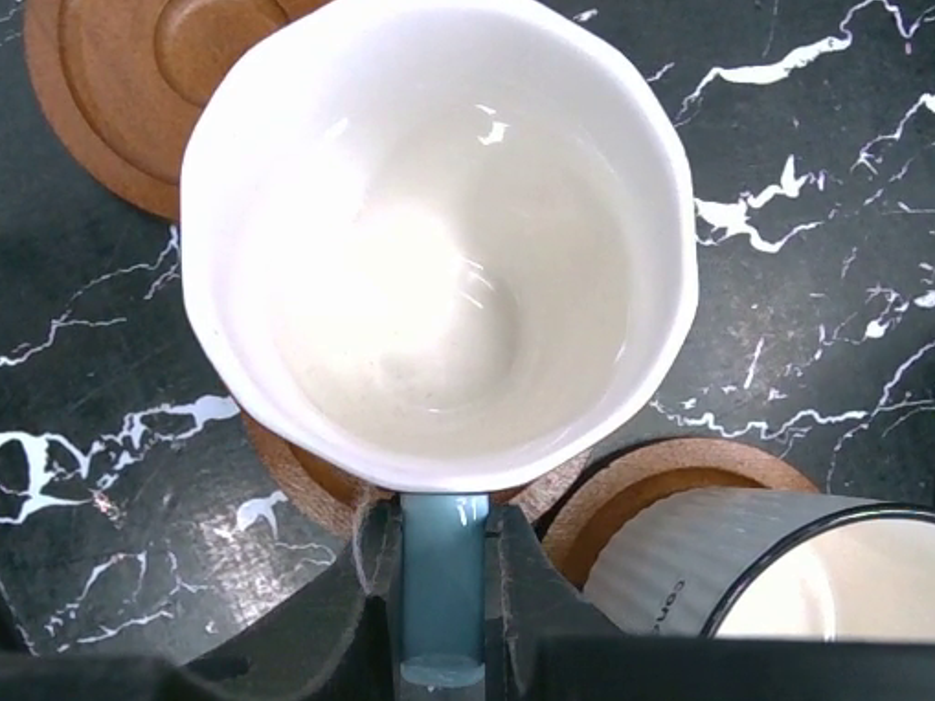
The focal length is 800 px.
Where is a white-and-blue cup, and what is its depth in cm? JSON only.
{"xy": [438, 235], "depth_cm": 14.7}
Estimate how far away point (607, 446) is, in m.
0.254
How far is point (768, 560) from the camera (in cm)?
15.1
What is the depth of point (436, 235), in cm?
14.7
